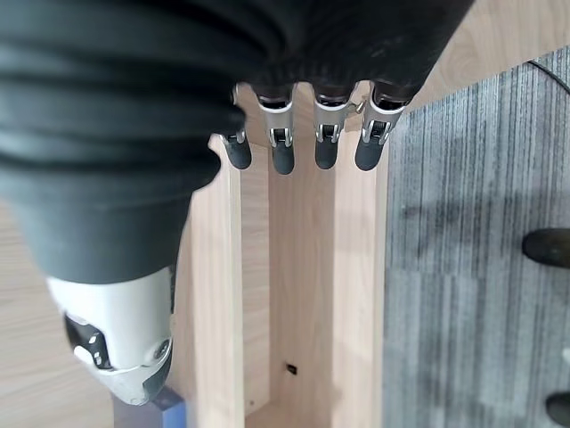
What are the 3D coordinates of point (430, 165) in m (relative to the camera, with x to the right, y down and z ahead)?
(0.351, -0.139, 0.619)

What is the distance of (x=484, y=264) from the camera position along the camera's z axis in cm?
56.0

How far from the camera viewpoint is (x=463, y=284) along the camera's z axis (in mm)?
585

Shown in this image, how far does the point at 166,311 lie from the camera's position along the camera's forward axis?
7.0 centimetres

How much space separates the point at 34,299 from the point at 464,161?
84.5 centimetres

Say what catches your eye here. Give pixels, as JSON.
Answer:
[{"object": "carpet", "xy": [463, 267]}, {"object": "cabinet door", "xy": [303, 294]}]

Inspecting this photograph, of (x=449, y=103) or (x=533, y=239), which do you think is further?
(x=449, y=103)

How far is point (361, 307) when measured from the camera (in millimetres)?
675

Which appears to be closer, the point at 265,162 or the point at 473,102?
the point at 473,102

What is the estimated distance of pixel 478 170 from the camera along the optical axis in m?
0.561

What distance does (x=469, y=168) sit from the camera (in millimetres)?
570

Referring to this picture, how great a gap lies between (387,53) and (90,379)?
685 millimetres

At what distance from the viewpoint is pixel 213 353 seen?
377 mm

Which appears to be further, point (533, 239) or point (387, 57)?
point (533, 239)

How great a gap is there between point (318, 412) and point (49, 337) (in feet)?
2.109

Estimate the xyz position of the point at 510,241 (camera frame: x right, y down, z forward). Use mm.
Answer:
(453, 23, 530)

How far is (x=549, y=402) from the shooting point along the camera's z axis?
0.492 meters

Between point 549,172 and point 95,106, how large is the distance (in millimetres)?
690
